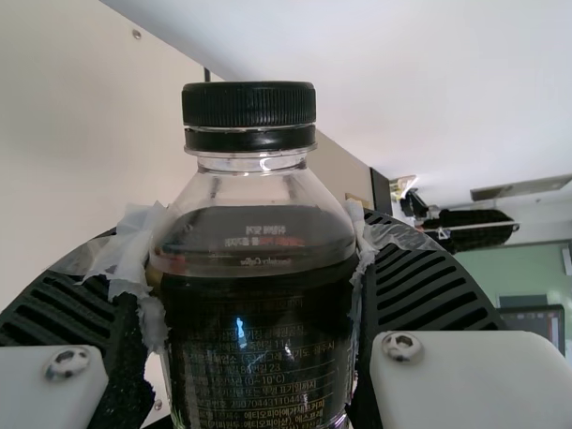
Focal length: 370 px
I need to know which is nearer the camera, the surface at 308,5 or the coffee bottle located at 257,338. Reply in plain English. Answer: In the depth comparison of the surface at 308,5 and the coffee bottle located at 257,338, the closer one is the coffee bottle located at 257,338.
